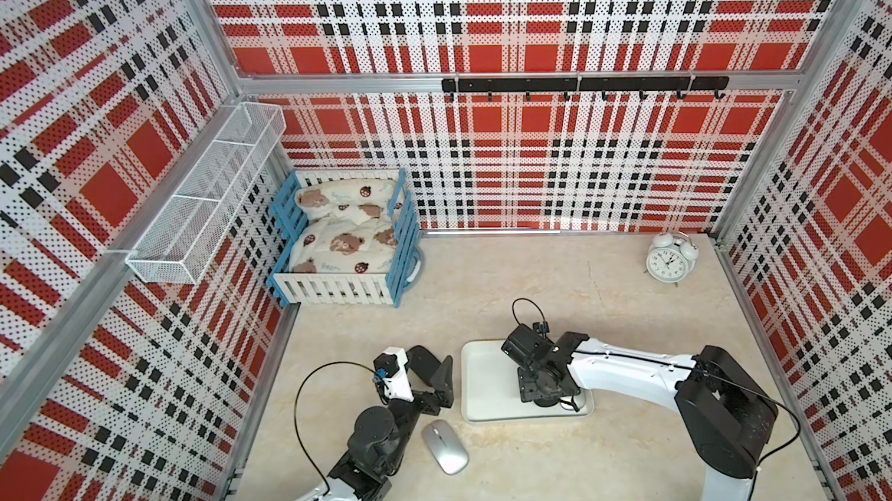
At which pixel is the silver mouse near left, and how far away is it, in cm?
(451, 457), 86.4 cm
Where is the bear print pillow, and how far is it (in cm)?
(369, 198), 109.2 cm
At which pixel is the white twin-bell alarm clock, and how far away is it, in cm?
(670, 259), 106.7 cm
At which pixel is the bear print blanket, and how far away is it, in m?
(333, 244), 1.082 m
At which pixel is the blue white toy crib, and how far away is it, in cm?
(407, 265), 114.1 cm
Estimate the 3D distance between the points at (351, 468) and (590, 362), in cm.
40.1
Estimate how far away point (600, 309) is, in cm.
106.5
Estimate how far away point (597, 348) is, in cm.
62.7
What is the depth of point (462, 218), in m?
1.27
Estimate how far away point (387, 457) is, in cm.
65.6
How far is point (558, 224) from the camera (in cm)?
127.4
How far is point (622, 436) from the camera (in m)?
0.87
